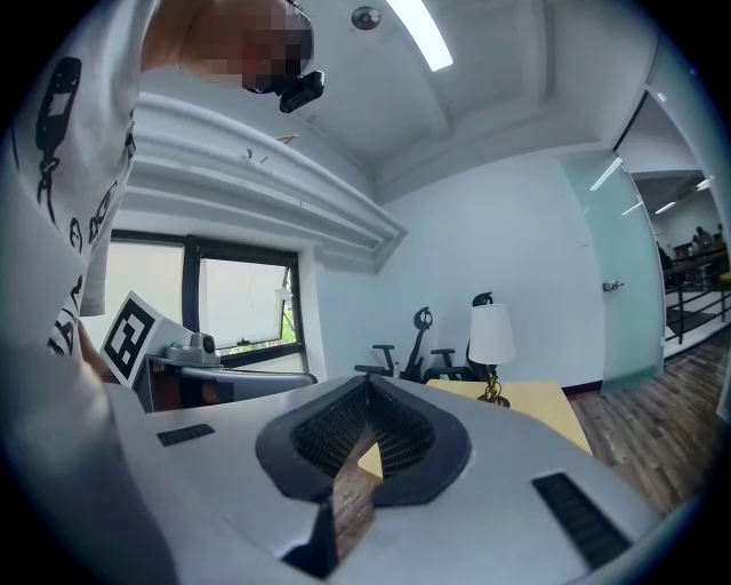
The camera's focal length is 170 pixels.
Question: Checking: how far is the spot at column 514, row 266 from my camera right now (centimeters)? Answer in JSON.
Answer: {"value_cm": 128.9}

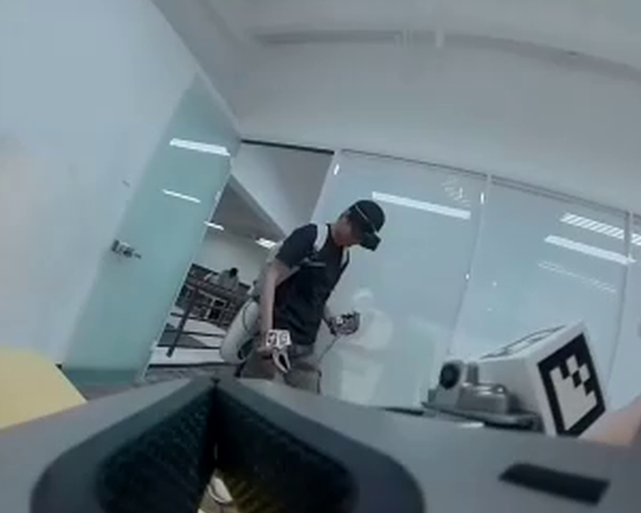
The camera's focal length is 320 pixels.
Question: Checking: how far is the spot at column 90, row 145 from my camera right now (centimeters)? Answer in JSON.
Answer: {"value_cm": 135.2}

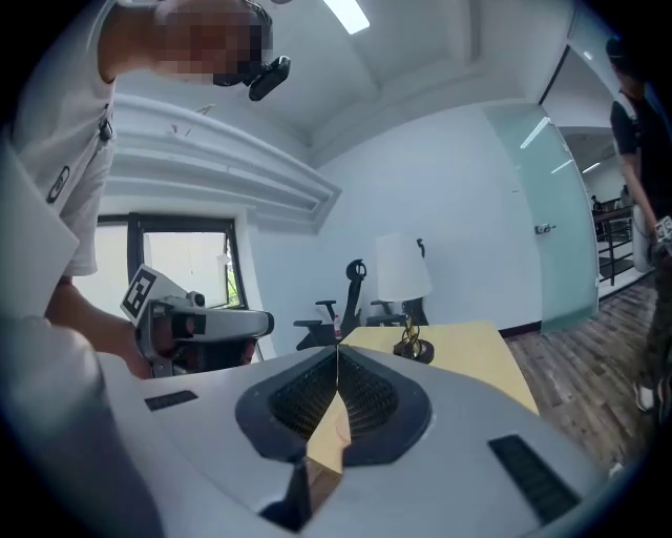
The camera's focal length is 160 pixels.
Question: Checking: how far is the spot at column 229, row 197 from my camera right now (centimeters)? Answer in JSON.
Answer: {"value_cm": 117.1}

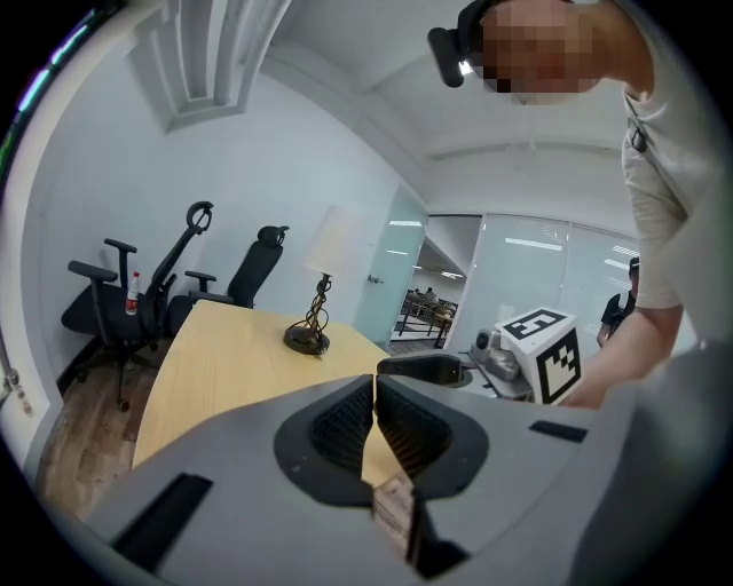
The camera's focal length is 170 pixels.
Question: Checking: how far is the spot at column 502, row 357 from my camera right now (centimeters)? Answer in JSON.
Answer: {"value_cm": 12.7}

